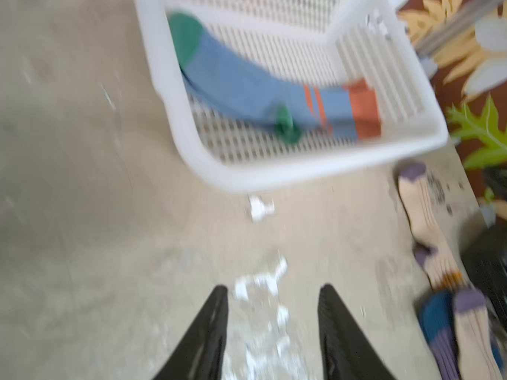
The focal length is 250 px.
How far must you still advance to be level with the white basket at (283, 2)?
In the pointing direction, the distance still to close between the jaws and the white basket at (283, 2) is 33.6 centimeters.
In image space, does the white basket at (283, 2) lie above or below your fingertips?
In the image, the white basket at (283, 2) is above the fingertips.
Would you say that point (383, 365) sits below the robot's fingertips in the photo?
Yes.
